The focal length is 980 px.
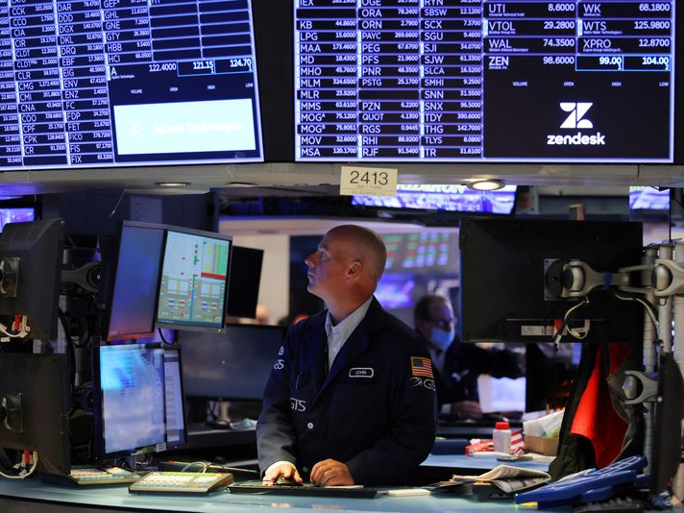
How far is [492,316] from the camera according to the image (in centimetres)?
320

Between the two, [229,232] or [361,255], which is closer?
[361,255]

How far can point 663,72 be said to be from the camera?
3.21 metres

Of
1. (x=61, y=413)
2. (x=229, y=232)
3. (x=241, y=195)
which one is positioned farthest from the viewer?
(x=229, y=232)

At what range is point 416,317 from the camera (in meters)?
7.49

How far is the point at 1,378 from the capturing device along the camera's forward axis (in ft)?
11.2

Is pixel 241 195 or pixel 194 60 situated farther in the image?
pixel 241 195

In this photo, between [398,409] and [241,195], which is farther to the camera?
[241,195]

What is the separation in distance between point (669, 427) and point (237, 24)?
1.90m

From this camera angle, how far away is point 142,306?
3774mm

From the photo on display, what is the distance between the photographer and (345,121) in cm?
332

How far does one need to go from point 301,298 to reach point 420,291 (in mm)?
1871

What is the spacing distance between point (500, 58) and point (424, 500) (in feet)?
4.79

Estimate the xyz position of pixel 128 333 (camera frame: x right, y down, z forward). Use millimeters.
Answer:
(-815, 295, 3725)

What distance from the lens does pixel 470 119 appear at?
10.7 feet

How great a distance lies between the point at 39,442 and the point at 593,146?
2.07m

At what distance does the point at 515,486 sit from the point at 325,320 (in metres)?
0.99

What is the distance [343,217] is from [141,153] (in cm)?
323

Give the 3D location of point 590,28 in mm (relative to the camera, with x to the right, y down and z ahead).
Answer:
(815, -749, 3209)

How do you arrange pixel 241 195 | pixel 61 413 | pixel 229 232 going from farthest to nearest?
1. pixel 229 232
2. pixel 241 195
3. pixel 61 413

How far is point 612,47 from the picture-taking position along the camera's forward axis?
322 cm

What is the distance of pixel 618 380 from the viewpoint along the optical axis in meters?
3.20

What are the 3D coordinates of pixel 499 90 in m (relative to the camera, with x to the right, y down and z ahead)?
(0.52, -0.55, 3.24)
